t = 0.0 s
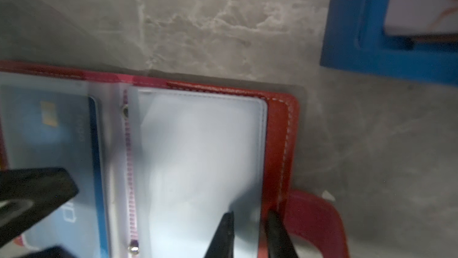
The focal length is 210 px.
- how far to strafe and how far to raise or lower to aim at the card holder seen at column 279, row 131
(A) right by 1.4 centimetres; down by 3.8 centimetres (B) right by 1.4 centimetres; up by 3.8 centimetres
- (B)
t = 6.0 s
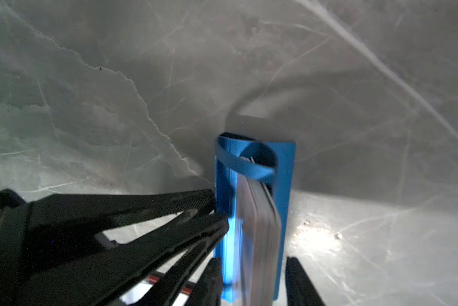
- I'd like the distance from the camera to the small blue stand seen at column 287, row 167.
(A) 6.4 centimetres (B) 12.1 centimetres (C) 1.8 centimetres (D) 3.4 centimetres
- (B)
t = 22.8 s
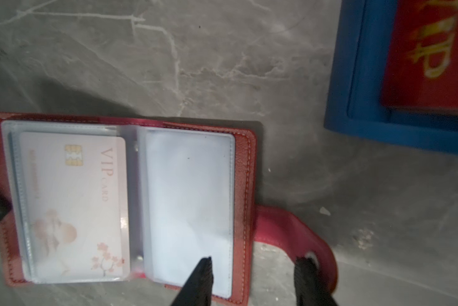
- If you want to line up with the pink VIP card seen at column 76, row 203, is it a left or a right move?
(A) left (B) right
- (A)
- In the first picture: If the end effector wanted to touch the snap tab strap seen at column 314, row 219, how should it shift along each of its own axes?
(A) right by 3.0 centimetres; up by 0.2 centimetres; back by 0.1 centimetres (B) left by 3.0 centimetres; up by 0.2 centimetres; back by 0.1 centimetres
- (A)
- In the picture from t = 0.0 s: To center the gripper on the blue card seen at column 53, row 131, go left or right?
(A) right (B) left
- (B)
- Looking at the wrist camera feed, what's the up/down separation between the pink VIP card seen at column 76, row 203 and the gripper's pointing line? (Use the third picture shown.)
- up by 0.6 centimetres
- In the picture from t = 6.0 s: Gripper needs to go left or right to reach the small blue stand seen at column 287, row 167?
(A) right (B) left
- (A)
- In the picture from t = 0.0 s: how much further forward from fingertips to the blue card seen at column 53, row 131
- 1.9 centimetres
